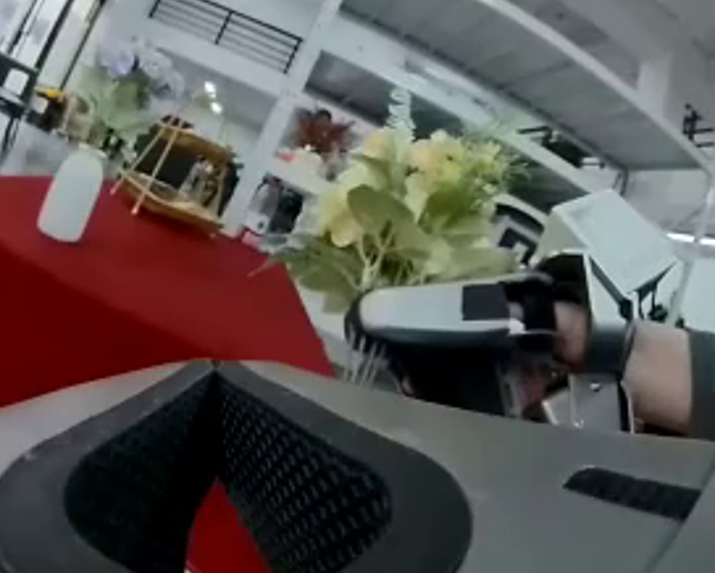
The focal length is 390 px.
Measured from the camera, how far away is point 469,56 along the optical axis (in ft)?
5.615

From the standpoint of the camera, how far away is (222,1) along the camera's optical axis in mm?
5252

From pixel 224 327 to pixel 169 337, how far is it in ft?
0.340

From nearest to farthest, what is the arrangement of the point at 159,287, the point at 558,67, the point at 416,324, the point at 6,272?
the point at 416,324 → the point at 6,272 → the point at 159,287 → the point at 558,67

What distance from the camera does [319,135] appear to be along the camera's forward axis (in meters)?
1.332

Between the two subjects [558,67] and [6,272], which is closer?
[6,272]

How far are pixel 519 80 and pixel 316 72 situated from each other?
1.005 metres

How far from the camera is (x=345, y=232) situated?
275 mm

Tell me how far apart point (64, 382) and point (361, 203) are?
363 millimetres

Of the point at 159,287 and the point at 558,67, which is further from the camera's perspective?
the point at 558,67

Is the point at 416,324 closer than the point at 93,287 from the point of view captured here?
Yes

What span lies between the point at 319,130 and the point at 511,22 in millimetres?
818

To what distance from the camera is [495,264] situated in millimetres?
279

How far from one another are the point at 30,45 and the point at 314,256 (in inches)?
234.79

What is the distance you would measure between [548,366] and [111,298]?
1.248 ft

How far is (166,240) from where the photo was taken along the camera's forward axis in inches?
27.92

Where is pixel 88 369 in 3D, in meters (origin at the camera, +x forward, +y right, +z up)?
(0.363, -0.270, -0.104)

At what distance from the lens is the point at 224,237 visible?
1.087 m

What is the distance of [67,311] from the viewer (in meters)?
0.343

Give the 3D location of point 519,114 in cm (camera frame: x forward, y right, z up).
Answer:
(204.2, 89.3, 83.6)

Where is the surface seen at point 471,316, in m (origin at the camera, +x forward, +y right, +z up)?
(0.228, 0.060, -0.017)

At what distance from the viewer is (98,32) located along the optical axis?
4541 millimetres

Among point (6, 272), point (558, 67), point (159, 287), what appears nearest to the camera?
point (6, 272)
